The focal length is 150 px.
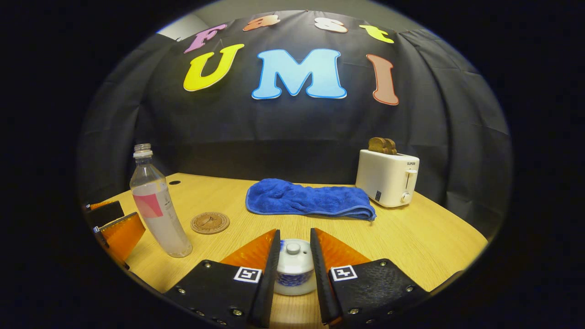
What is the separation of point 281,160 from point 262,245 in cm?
46.6

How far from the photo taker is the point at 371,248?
0.187 meters

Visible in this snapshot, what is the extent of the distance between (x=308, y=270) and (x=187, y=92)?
2.755 feet

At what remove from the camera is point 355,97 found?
1.613ft

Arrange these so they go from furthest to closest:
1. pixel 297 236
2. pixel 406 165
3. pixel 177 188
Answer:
1. pixel 177 188
2. pixel 406 165
3. pixel 297 236

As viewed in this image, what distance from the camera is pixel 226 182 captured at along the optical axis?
0.561 metres

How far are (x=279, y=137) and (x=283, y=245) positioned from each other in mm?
468

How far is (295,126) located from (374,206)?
41.1cm

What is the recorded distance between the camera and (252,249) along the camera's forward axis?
3.89 inches

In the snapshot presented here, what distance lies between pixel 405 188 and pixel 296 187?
321 millimetres

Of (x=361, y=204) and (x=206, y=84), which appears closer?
(x=361, y=204)

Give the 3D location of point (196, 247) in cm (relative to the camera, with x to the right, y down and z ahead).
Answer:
(-16.3, 15.1, 17.0)

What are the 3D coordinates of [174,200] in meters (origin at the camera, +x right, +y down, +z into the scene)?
(-0.367, 0.110, 0.326)

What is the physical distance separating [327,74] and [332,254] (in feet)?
2.137

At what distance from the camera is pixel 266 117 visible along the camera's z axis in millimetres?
518

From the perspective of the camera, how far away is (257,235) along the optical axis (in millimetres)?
238

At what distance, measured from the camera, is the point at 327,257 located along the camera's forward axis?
0.287ft

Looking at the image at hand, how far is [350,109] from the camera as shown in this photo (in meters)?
0.503

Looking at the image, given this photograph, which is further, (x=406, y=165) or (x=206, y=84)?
(x=206, y=84)

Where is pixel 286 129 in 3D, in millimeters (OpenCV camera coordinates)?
(-25, -171, 527)

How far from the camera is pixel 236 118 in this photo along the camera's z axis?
1.707ft

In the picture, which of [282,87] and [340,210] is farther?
[282,87]

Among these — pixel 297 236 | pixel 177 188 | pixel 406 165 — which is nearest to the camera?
pixel 297 236
